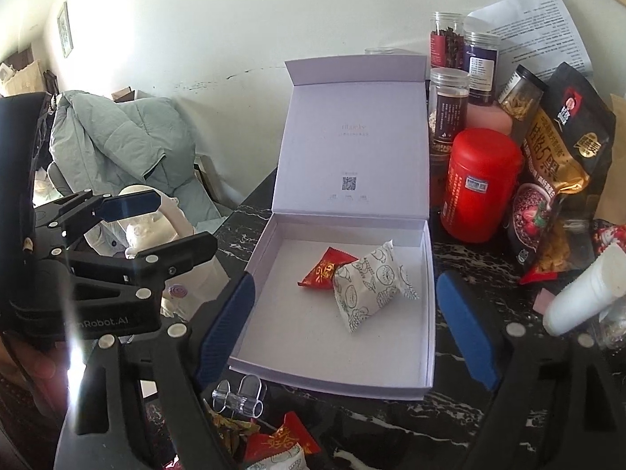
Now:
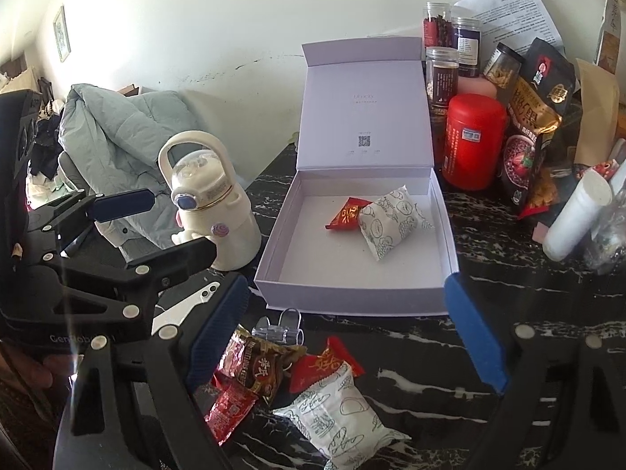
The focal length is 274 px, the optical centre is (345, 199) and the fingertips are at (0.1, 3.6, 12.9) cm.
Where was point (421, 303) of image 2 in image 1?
[392, 386]
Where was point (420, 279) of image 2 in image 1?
[395, 359]
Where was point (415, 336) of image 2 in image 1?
[379, 420]
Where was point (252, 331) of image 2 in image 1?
[213, 392]
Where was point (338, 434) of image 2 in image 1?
out of view
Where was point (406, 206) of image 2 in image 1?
[387, 273]
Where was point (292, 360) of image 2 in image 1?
[245, 434]
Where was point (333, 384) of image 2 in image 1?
[283, 463]
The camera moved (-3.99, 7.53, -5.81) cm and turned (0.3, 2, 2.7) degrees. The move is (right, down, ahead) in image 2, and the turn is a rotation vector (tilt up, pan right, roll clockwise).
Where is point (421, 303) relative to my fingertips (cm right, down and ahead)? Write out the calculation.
In image 1: (392, 386)
Lens distortion: too large to triangulate
Depth ≈ 27.6 cm
Right of the camera ≈ 8.3 cm
Down from the camera ≈ 11.3 cm
From the fingertips = (right, down, depth) - fingertips = (8.3, 11.3, 27.6) - (0.1, 3.6, 12.9) = (8.2, 7.7, 14.7) cm
Is that point where the fingertips would close? no
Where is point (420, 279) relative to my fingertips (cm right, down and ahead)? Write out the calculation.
In image 1: (395, 359)
Lens distortion: too large to triangulate
Depth ≈ 33.0 cm
Right of the camera ≈ 9.6 cm
Down from the camera ≈ 10.2 cm
From the fingertips = (right, down, depth) - fingertips = (9.6, 10.2, 33.0) - (0.1, 3.6, 12.9) = (9.5, 6.6, 20.1) cm
Is that point where the fingertips would close? no
